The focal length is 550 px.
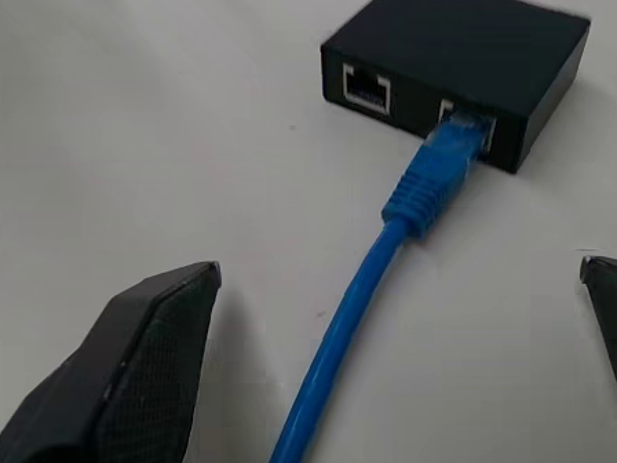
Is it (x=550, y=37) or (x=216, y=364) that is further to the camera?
(x=550, y=37)

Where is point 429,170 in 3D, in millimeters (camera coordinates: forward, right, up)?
(122, 27, 14)

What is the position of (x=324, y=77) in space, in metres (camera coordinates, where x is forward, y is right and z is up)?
(0.153, 0.005, 0.043)

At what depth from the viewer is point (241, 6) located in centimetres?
19.6

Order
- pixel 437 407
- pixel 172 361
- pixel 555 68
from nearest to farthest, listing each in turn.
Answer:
1. pixel 172 361
2. pixel 437 407
3. pixel 555 68

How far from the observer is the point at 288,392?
0.344 feet

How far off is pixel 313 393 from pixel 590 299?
61mm

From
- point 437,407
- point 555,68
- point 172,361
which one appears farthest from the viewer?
point 555,68

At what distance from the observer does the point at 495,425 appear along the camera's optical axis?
0.097 m

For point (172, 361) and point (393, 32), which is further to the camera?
point (393, 32)

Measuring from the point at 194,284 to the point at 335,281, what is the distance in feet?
0.129

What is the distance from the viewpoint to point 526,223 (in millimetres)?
125

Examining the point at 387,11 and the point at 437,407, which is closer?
the point at 437,407

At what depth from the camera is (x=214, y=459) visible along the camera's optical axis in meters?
0.098

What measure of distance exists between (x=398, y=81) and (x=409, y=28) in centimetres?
2.1

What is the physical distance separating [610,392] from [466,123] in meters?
0.067

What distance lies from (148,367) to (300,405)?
0.125ft

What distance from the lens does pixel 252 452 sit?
9.8 cm

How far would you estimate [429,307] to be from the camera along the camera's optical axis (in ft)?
0.372

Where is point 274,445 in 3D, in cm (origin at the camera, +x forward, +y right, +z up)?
(9.9, -0.6, -3.9)

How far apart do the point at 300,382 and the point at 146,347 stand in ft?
0.143

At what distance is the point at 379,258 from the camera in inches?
4.46

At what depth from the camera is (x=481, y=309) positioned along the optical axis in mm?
112
